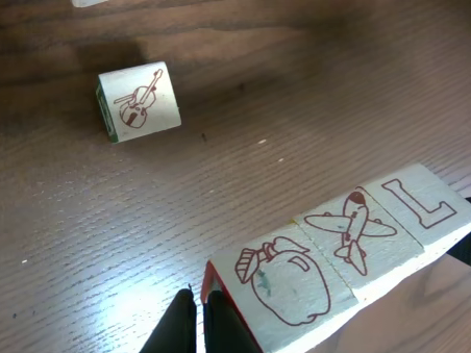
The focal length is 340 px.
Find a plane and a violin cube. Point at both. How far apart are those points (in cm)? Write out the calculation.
Plane: pixel (350, 231), depth ≈ 10.0 cm
Violin cube: pixel (139, 101), depth ≈ 14.9 cm
Difference in the image plane ≈ 8.8 cm
Depth difference = 14.9 − 10.0 = 4.9 cm
Straight-line distance = √(difference in the image plane² + depth difference²) = √(8.8² + 4.9²) = 10.1 cm
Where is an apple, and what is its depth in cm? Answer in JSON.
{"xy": [293, 286], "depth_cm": 8.8}
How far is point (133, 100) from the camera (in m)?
0.148
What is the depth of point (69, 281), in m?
0.174
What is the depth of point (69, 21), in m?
0.162
